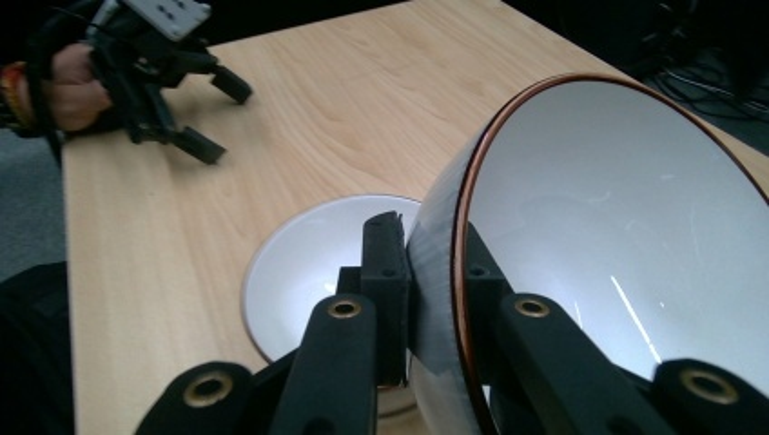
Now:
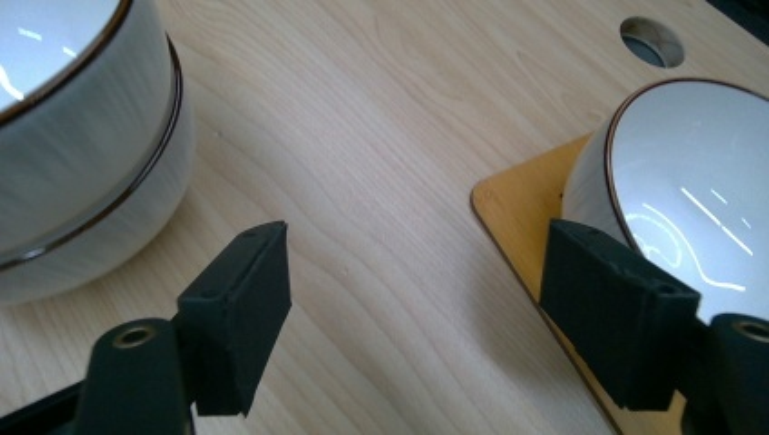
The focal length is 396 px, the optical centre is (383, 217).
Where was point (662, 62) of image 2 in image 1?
out of view
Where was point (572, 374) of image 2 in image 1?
out of view
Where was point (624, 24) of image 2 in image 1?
out of view
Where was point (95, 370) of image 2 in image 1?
on the gripper
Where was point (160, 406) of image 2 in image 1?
on the gripper
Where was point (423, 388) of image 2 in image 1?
out of view
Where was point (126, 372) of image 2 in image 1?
on the gripper
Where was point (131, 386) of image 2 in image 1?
on the gripper
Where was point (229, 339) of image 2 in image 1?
on the gripper
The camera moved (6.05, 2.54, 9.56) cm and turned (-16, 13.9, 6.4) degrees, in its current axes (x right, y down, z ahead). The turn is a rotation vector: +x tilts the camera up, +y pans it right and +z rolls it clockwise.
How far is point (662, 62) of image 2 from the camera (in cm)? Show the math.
In image 1: out of view, so can't triangulate
Estimated depth: about 28.4 cm
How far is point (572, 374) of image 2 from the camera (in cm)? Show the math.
In image 1: out of view, so can't triangulate
Estimated depth: about 17.2 cm
